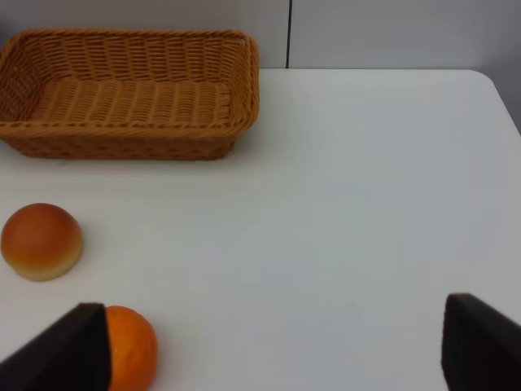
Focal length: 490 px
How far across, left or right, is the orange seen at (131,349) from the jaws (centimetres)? 8.7 centimetres left
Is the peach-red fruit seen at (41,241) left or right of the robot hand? left
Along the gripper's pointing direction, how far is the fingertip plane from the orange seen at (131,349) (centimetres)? 18.0 centimetres
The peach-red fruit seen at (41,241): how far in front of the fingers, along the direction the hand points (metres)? 0.276 metres
